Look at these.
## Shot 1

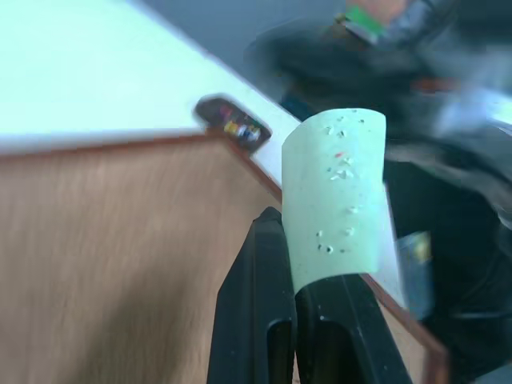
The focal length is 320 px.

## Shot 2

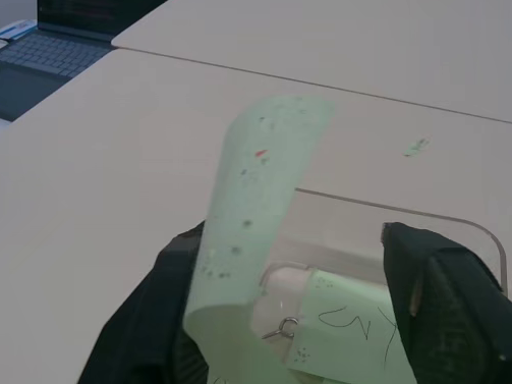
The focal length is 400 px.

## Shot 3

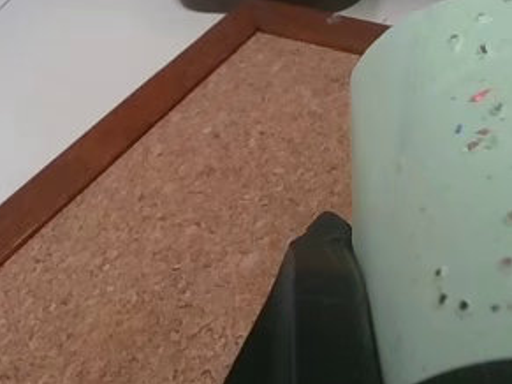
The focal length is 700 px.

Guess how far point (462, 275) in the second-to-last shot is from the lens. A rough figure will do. 0.07 m.
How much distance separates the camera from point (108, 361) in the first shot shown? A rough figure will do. 0.13 m.
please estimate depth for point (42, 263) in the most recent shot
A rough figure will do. 0.20 m.
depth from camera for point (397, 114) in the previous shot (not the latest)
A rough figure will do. 0.29 m.
